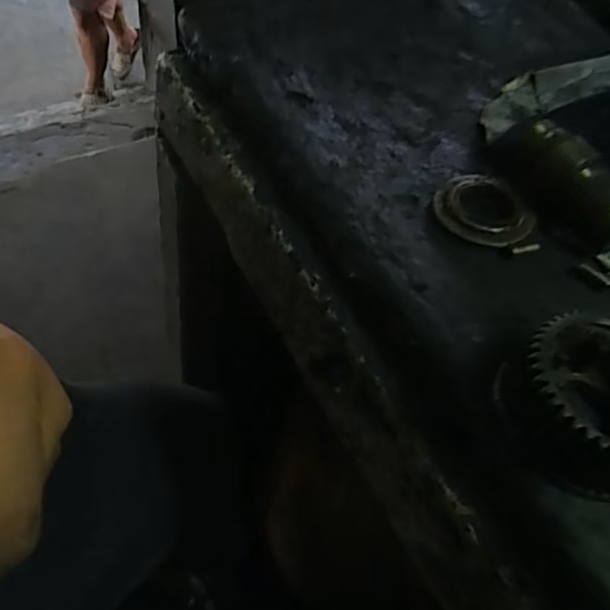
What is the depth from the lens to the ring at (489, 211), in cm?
28.0
